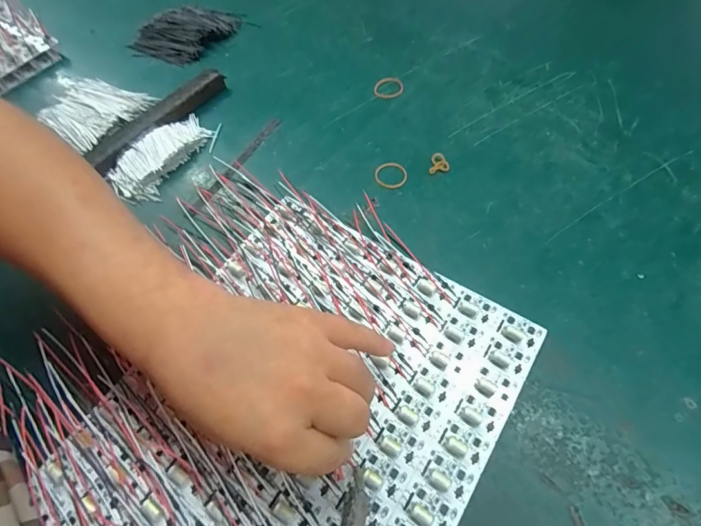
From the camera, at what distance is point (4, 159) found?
239 mm

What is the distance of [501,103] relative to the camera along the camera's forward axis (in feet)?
1.40

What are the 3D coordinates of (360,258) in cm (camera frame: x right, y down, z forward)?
(0.8, -0.4, 34.3)

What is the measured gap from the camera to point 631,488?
25.3 centimetres

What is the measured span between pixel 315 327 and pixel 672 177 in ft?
1.14

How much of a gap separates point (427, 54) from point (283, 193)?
24.7 centimetres

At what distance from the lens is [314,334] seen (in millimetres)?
227

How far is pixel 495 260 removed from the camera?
0.34 m

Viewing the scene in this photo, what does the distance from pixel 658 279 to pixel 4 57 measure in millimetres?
733

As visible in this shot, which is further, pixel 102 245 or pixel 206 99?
pixel 206 99

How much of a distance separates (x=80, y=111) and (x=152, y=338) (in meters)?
0.35

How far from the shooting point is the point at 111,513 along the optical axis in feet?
0.87

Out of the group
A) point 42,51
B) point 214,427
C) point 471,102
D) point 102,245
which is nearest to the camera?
point 214,427

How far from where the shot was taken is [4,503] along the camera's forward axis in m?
0.22

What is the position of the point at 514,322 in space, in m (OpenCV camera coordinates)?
(0.121, 0.044, 0.309)

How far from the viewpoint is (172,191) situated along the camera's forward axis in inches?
15.70

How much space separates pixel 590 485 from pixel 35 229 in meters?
0.35

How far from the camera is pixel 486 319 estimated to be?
311 mm

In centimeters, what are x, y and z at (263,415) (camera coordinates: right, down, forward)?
(-4.2, 7.3, 19.9)

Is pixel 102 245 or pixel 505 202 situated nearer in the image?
pixel 102 245

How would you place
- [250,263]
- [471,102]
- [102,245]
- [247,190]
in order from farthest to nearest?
[471,102], [247,190], [250,263], [102,245]

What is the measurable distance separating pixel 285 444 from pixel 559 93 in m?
0.42

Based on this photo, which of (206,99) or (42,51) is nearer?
(206,99)
